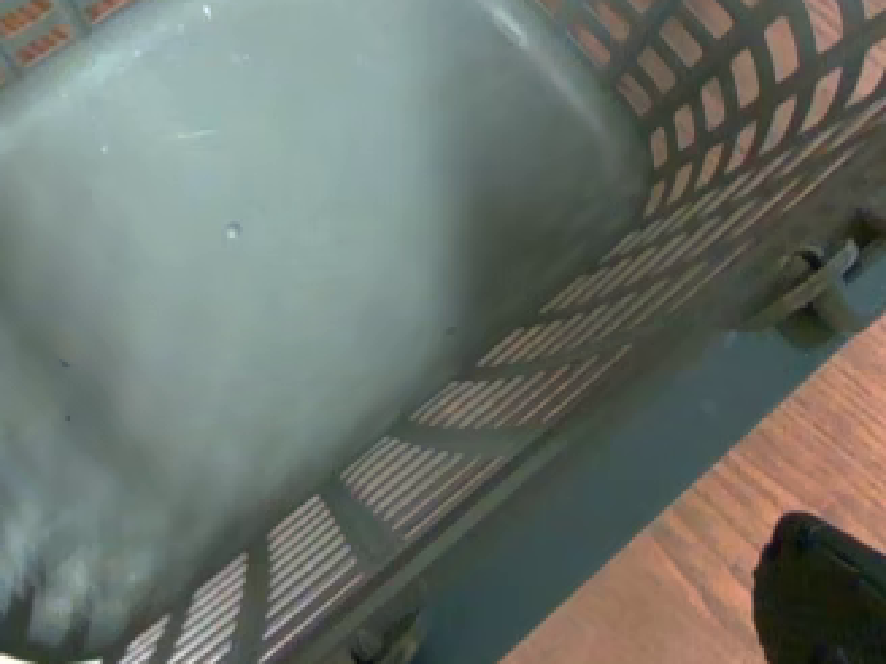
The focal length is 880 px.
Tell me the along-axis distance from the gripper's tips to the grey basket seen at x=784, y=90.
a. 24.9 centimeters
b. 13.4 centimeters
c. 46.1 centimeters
a
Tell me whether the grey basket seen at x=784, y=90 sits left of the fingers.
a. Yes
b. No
b
